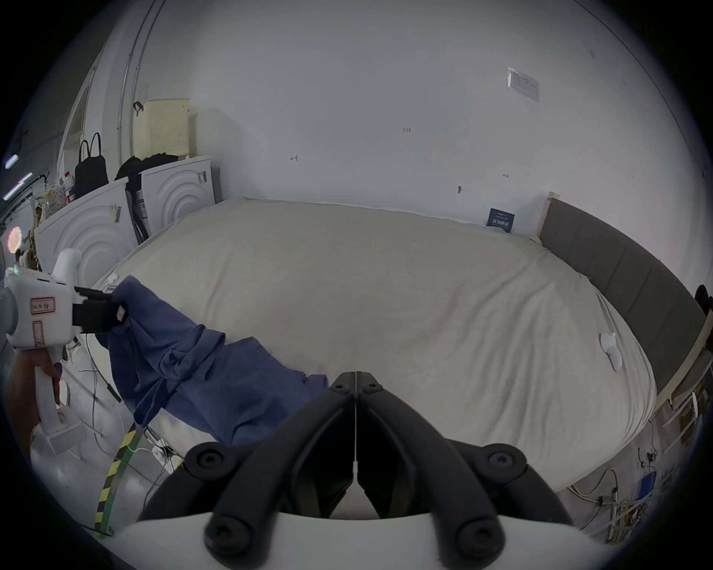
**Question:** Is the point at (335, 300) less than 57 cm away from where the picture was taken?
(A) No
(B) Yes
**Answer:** (B) Yes

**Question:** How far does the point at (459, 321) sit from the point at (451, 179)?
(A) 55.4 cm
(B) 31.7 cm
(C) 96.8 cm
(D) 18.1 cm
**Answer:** (C) 96.8 cm

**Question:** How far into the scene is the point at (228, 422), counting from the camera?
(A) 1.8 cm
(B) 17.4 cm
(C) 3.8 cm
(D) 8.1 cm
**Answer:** (B) 17.4 cm

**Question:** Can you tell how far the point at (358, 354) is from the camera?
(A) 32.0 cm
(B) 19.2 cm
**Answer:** (A) 32.0 cm

